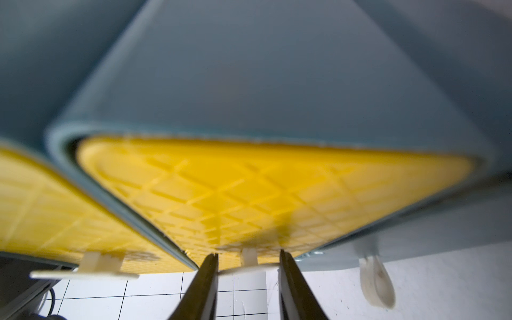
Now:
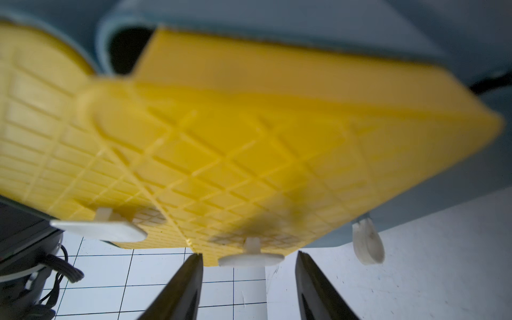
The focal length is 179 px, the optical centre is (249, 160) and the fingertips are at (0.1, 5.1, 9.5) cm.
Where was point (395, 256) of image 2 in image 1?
[405, 288]
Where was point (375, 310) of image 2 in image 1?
out of view
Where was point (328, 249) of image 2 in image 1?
[331, 272]
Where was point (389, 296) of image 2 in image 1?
out of view
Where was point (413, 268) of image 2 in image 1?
[425, 305]
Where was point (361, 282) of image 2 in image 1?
[368, 311]
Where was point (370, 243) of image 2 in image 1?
[378, 282]
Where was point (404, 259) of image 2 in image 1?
[415, 294]
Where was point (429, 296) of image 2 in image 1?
out of view
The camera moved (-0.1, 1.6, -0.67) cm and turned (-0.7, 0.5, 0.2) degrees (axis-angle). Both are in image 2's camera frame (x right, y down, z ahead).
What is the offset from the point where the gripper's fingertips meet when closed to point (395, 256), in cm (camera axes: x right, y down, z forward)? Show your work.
Match in image 1: (405, 288)
Lens distortion: small
Without the rotation = (405, 288) rotated by (0.7, -0.5, -0.2) degrees = (401, 283)
Parallax in y = 283 - 256 = 27 px
Pixels from centre = 283 - 160 = 123 px
Depth = (focal length * move down - pixels from centre * move ahead) / parallax = (179 * 1.6 - 123 * (-0.67)) / 27 = (286.4 - (-82.41)) / 27 = 368.81 / 27 = 13.7 cm
Right of the camera ≈ 11.3 cm
Down from the camera ≈ 6.8 cm
From the fingertips = (right, down, depth) - fingertips = (11.3, 6.8, 13.7) - (0.1, 5.1, 9.5) = (11.2, 1.7, 4.2) cm
Between the fingers? no
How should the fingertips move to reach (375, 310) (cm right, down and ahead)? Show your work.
Match in image 1: out of view, so can't triangulate
Depth ≈ 15.3 cm
Right of the camera ≈ 10.8 cm
Down from the camera ≈ 12.0 cm
From the fingertips = (right, down, depth) - fingertips = (10.8, 12.0, 15.3) - (0.1, 5.1, 9.5) = (10.7, 6.9, 5.8) cm
Between the fingers? no
